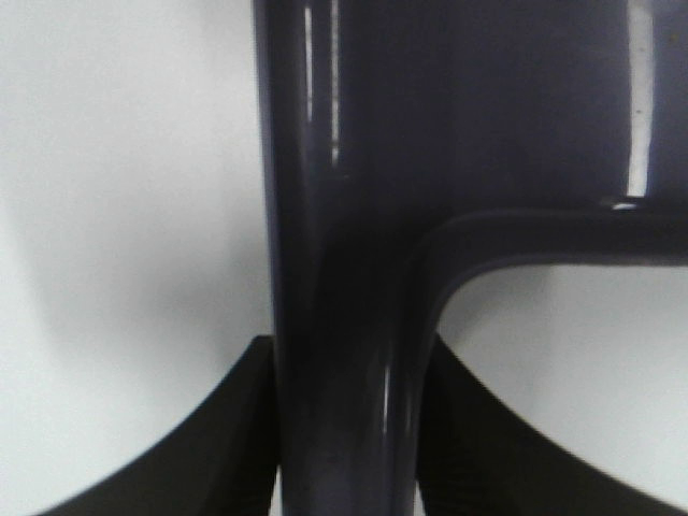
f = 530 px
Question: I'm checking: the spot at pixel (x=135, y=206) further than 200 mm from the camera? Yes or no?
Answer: No.

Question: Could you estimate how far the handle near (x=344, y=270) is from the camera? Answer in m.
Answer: 0.125

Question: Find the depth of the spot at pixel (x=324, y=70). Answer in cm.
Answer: 11.1

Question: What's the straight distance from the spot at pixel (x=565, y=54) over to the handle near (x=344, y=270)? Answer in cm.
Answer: 6.7

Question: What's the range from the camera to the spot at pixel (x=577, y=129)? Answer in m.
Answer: 0.117

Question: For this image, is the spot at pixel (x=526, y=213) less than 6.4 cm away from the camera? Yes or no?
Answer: No.

